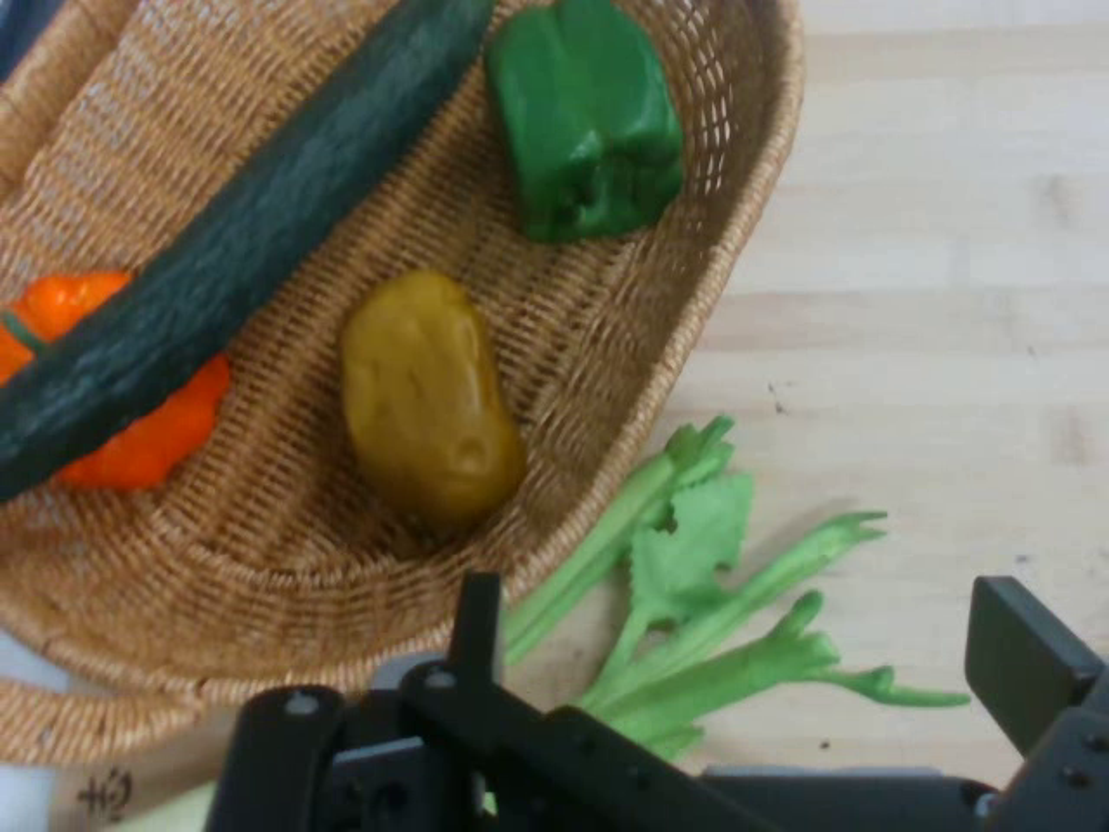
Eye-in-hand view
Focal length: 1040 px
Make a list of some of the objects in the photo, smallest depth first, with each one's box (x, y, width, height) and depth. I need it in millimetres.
1. dark green cucumber: [0, 0, 494, 503], 332 mm
2. brown potato: [341, 270, 184, 262], 341 mm
3. green bell pepper: [485, 0, 198, 243], 358 mm
4. orange bell pepper: [0, 272, 230, 219], 359 mm
5. wicker basket: [0, 0, 804, 764], 382 mm

